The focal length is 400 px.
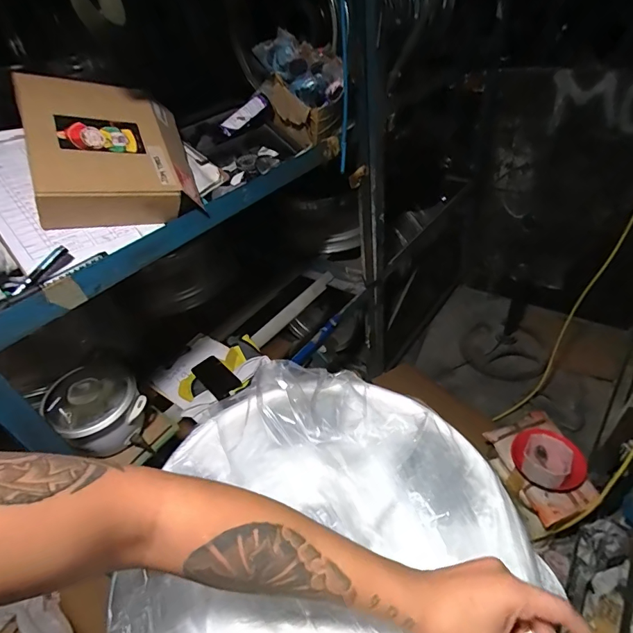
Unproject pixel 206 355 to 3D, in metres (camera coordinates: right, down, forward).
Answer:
(-0.337, 0.118, 1.229)

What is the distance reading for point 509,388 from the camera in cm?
204.5

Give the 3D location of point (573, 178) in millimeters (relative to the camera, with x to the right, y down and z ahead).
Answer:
(1261, -675, 1966)

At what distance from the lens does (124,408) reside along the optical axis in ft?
2.999

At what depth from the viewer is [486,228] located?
7.493ft

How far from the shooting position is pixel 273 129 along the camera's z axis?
3.397 ft

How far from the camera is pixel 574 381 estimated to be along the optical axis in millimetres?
1951

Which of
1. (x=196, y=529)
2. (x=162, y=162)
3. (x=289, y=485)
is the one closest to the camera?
(x=196, y=529)

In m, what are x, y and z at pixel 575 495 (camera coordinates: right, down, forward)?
(0.787, 0.545, 1.218)

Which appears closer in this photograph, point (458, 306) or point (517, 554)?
point (517, 554)

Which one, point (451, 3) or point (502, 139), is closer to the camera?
point (451, 3)

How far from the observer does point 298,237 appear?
1684 mm

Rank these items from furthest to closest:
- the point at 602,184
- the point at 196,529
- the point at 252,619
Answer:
the point at 602,184 > the point at 252,619 > the point at 196,529

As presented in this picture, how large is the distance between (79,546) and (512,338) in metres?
2.205

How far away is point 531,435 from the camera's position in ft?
4.394

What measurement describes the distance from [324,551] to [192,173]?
27.91 inches

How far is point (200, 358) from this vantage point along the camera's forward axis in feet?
4.001

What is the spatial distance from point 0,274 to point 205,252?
96.7 cm

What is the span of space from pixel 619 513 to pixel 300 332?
1532 millimetres

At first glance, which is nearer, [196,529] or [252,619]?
[196,529]

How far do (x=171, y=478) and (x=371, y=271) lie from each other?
1196mm

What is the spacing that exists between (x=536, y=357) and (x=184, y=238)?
191.5cm

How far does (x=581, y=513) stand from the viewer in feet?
3.902
